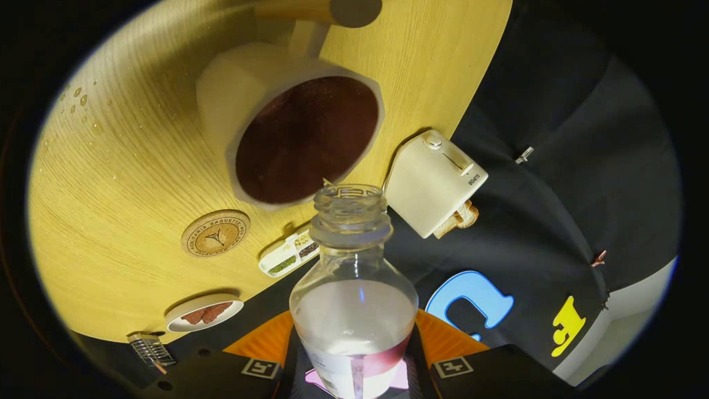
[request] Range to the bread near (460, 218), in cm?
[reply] 39.2
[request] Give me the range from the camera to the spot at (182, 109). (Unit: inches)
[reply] 4.6
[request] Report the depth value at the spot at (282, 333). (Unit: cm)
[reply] 9.2
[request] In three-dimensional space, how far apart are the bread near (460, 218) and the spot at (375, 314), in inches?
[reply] 14.4
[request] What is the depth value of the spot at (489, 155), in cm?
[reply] 86.3
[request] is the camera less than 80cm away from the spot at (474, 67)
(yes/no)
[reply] Yes.
